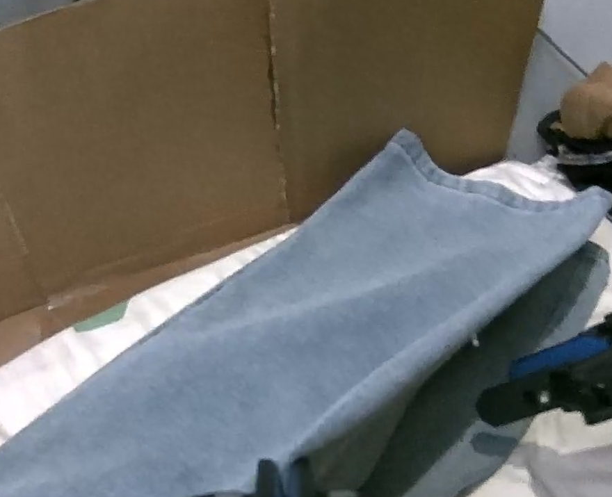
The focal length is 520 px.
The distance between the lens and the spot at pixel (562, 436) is 235 millimetres.
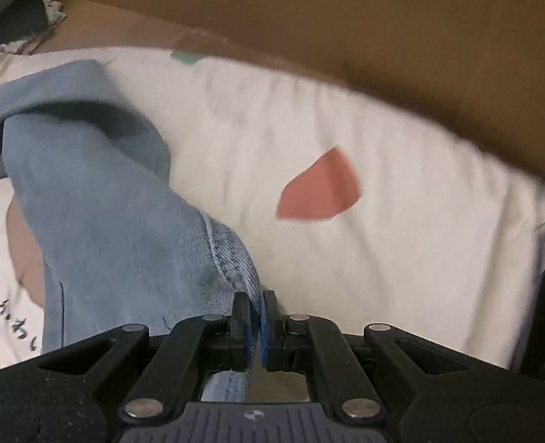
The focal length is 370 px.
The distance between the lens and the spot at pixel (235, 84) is 351 millimetres.
